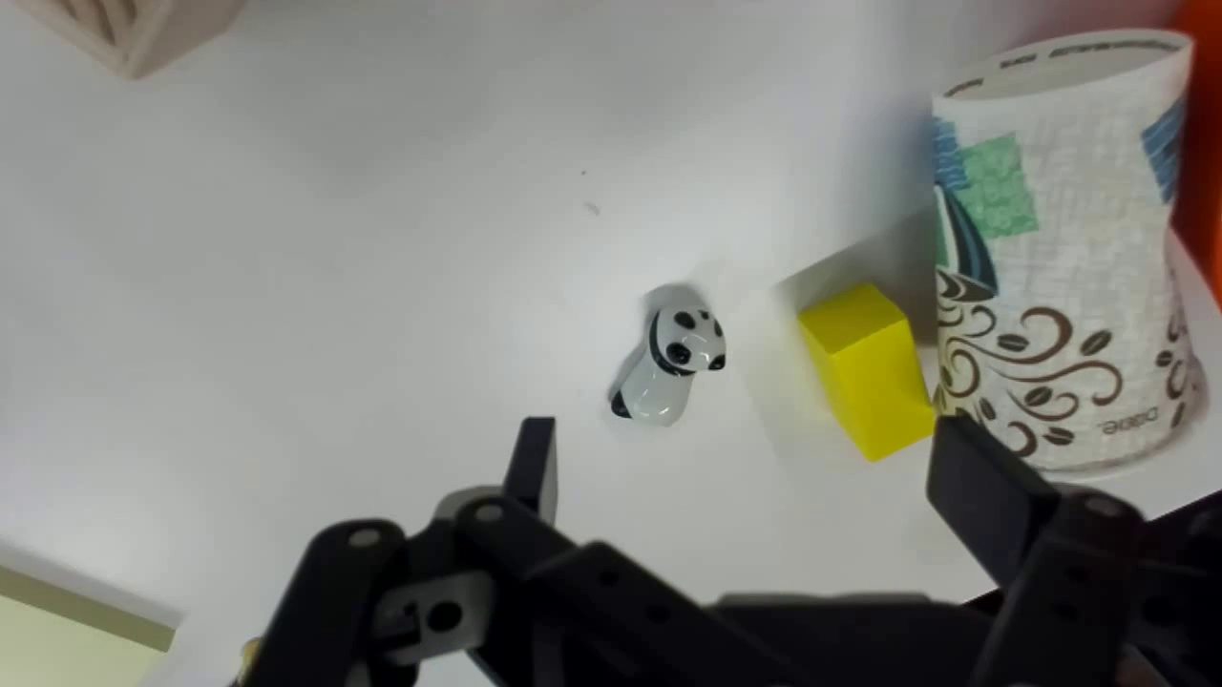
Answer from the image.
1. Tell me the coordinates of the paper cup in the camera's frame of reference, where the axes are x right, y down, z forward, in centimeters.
(13.2, 0.6, 20.3)
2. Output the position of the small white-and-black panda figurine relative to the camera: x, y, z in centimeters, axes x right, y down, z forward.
(2.4, 0.1, 24.0)
